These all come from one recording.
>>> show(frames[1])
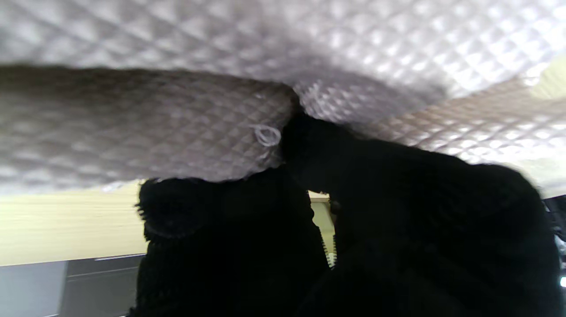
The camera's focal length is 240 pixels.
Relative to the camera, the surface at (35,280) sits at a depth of 42.5 cm.
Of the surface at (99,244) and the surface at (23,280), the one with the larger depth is the surface at (23,280).
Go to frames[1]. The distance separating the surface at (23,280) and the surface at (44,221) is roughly 40.2 cm.
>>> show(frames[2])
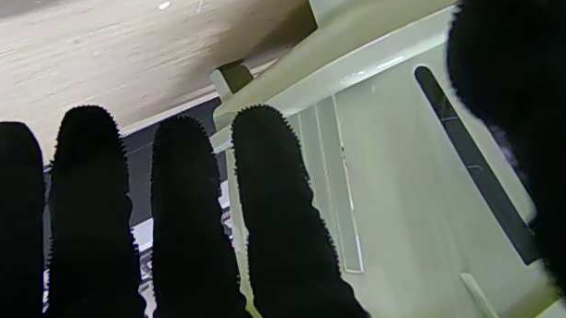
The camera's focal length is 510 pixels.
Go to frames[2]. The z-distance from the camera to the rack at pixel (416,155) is 25.5 cm.
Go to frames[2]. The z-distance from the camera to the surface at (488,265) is 24.5 cm.
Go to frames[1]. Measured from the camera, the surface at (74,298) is 43.1 cm away.
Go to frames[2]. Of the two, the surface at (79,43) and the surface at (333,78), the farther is the surface at (333,78).
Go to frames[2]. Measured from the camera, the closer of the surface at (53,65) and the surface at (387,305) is the surface at (53,65).
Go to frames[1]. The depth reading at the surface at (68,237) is 24.7 cm.
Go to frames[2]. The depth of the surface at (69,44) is 20.7 cm.
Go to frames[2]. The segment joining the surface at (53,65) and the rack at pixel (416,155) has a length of 17.7 cm.
